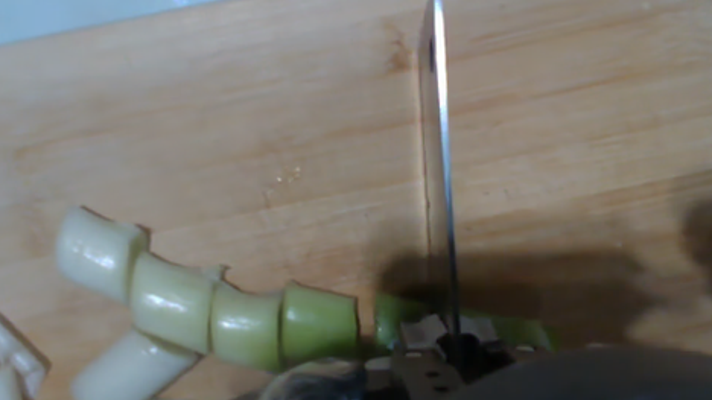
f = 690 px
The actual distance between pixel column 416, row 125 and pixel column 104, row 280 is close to 12.4 cm.
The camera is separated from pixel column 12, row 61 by 24.1 cm.
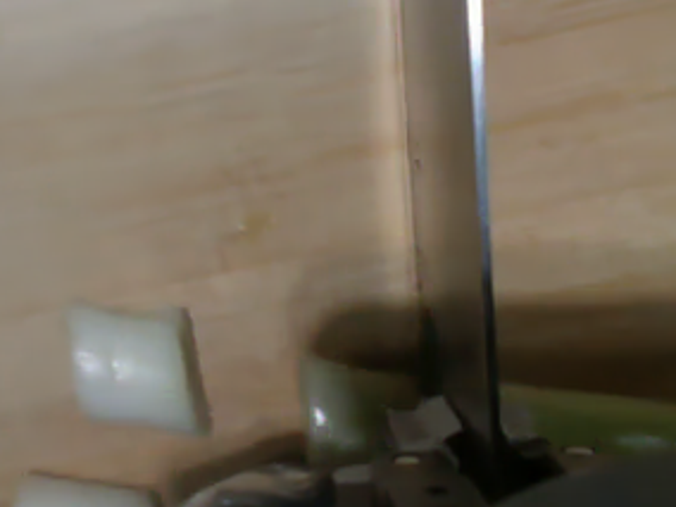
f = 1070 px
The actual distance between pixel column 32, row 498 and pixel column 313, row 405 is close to 6.3 cm.
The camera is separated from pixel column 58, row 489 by 23.4 cm.
